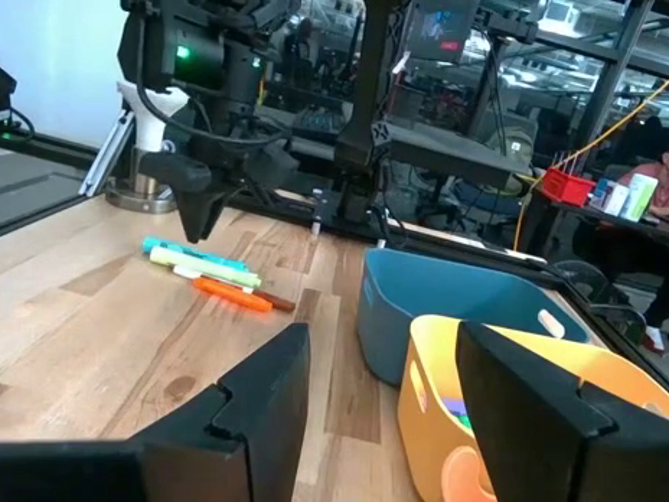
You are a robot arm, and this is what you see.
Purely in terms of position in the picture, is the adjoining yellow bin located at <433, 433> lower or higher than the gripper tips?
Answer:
Lower.
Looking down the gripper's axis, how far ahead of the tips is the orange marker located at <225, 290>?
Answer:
33.9 cm.
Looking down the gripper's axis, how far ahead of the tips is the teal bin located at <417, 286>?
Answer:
37.3 cm.
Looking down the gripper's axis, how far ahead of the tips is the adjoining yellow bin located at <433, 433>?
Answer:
13.3 cm.
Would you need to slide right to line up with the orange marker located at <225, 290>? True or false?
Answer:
False.
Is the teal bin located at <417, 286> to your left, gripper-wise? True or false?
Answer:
False.
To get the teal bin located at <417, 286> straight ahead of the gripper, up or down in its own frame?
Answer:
Down.
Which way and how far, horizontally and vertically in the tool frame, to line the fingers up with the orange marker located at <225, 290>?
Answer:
Left by 12.6 cm and down by 14.0 cm.
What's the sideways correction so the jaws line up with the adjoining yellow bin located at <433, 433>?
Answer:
Right by 4.7 cm.
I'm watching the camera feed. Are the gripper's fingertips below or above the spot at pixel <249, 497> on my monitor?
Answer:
Above.
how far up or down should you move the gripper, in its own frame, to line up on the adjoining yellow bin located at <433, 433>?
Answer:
Down by 14.1 cm.
